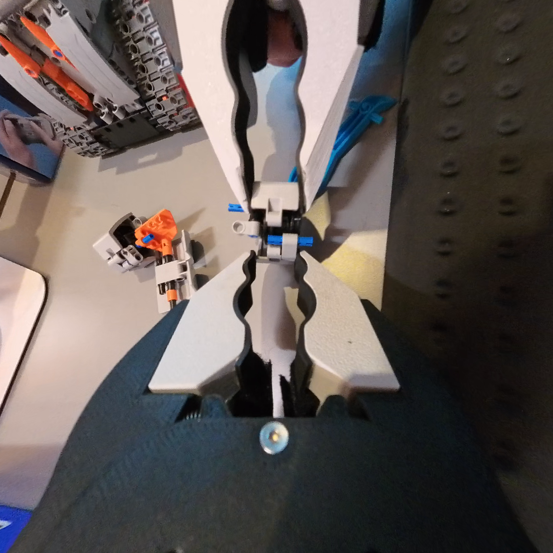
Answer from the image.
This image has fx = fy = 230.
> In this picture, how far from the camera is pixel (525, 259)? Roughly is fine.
11cm
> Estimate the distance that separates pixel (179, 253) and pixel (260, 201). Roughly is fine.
11cm
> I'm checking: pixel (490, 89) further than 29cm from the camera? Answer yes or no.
No
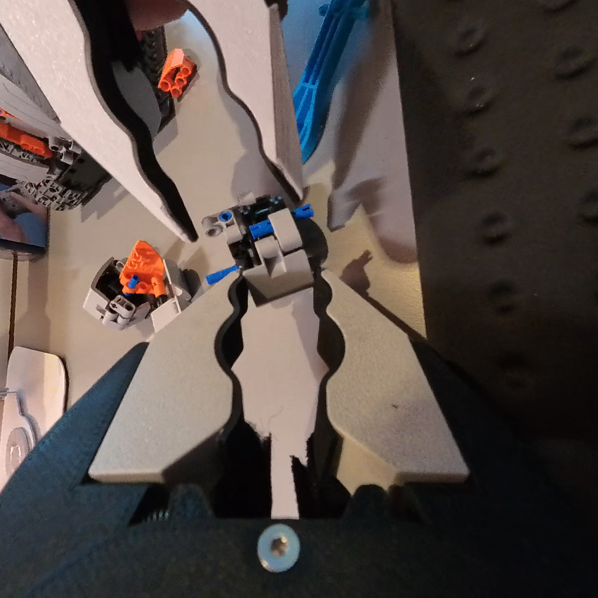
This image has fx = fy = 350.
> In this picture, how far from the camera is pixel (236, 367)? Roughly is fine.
20cm
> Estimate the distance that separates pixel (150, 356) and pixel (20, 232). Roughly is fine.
38cm
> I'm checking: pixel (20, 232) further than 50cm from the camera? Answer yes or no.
No
